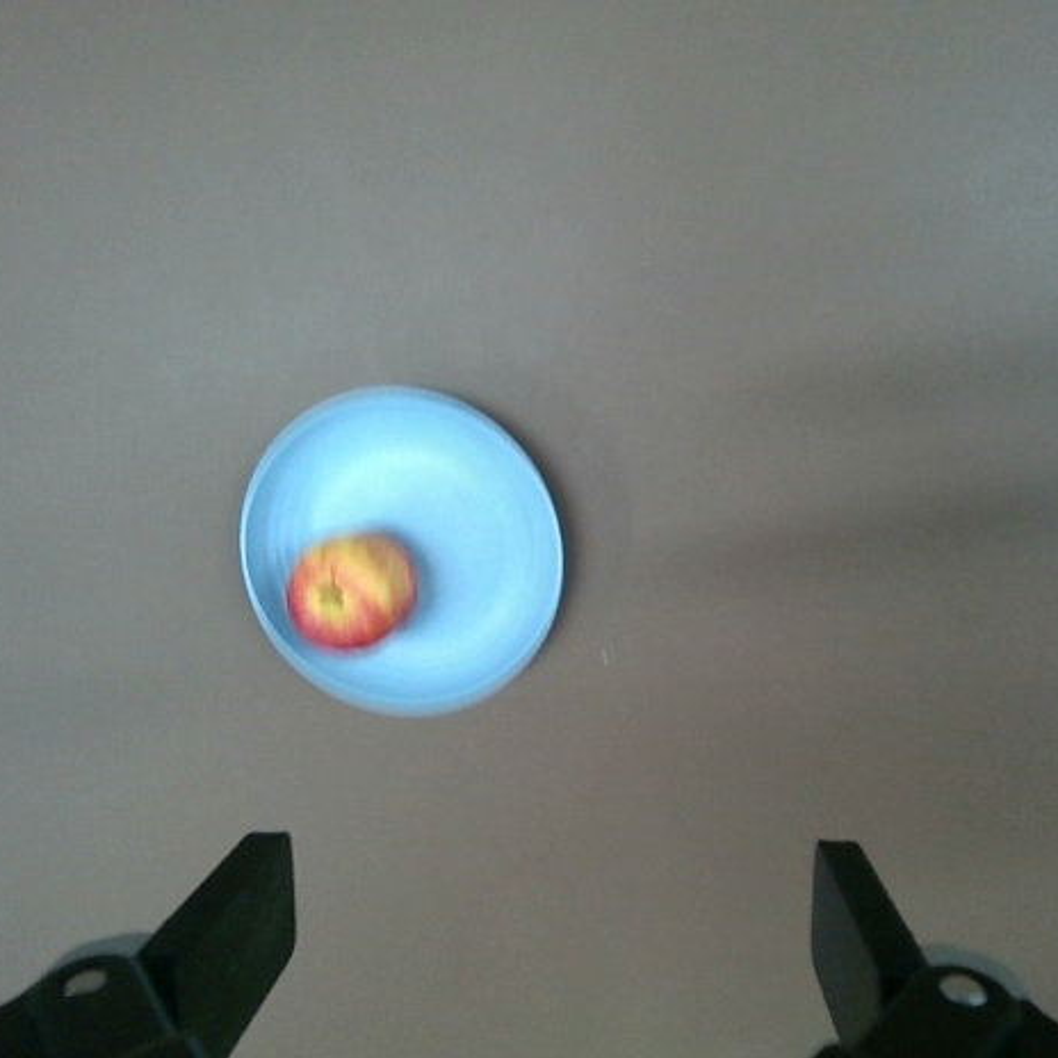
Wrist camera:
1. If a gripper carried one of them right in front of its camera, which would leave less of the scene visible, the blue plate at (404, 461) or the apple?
The blue plate.
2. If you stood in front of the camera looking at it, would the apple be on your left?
No.
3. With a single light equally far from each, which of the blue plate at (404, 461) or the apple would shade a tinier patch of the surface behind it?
The apple.
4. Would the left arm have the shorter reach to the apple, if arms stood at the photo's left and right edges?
Yes.
